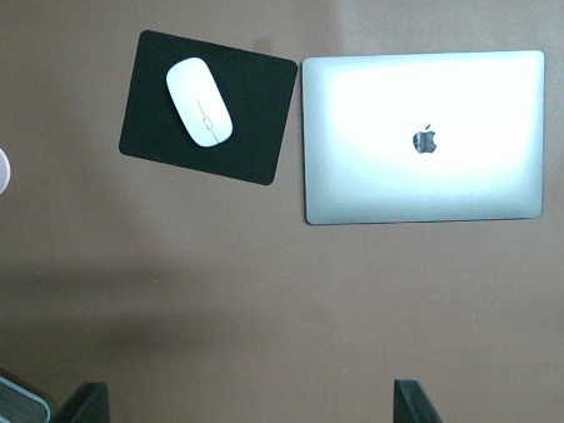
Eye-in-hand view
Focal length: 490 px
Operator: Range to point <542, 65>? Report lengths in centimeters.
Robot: approximately 60.3 centimeters
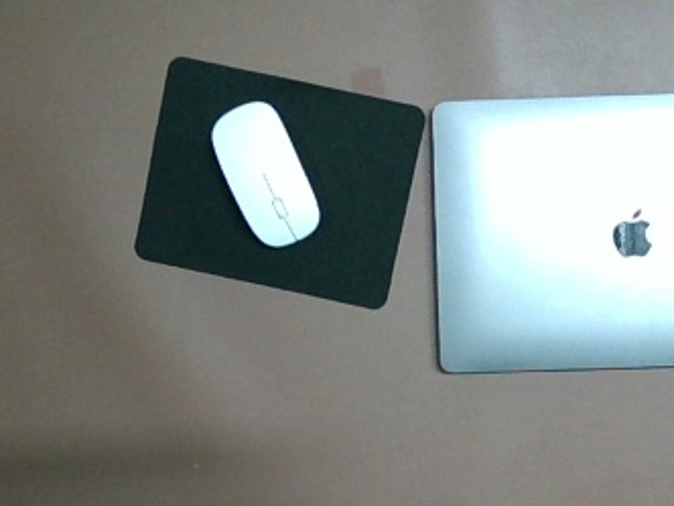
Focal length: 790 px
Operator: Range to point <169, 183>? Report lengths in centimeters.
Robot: approximately 65.5 centimeters
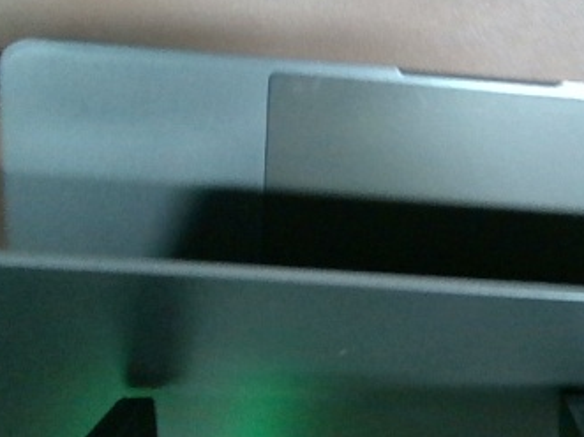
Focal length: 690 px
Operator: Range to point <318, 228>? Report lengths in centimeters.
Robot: approximately 23.9 centimeters
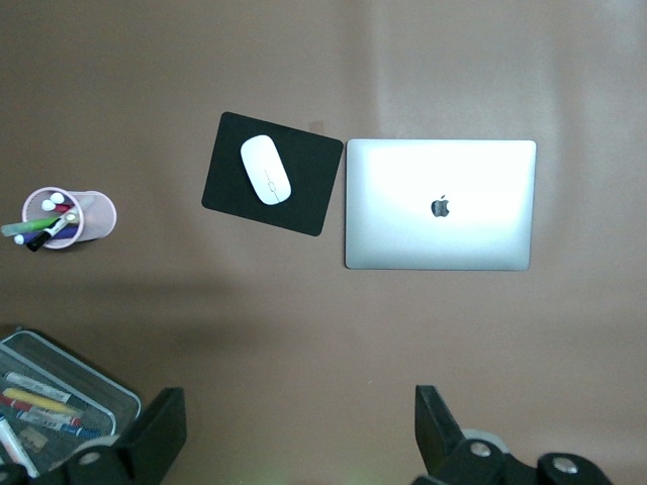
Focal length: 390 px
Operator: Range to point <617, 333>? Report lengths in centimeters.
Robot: approximately 65.9 centimeters
